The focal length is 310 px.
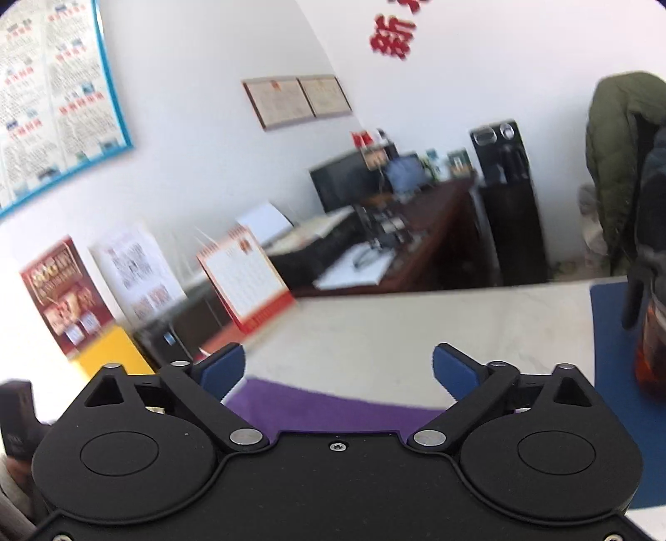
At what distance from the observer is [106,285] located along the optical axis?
2.441ft

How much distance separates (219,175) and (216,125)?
0.842 ft

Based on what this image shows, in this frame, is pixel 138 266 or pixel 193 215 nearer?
pixel 138 266

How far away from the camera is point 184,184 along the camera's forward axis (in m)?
1.13

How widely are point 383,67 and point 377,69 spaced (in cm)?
4.8

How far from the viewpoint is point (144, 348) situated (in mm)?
766

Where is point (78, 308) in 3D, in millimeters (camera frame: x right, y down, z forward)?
(-740, 99, 655)

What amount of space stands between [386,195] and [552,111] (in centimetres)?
114.3

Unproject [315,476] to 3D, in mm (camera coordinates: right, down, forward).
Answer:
(-4, 36, 47)

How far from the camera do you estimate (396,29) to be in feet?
4.96

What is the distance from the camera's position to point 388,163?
1.83 meters

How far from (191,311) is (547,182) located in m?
1.89

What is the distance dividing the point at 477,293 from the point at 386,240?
522 millimetres

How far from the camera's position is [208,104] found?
1.22 meters

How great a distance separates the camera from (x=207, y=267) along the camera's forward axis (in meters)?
0.74

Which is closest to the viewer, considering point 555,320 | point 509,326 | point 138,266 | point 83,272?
point 555,320

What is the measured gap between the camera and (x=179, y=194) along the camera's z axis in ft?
3.65

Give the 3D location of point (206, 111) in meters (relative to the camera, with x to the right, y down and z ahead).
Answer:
(-0.605, -0.753, 1.209)

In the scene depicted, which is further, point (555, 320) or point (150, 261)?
point (150, 261)

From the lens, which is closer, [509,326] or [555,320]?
[555,320]

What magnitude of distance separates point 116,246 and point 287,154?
3.378 feet

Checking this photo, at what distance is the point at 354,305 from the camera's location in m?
0.76

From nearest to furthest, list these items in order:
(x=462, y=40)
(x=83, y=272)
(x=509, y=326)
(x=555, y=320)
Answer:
(x=555, y=320)
(x=509, y=326)
(x=83, y=272)
(x=462, y=40)
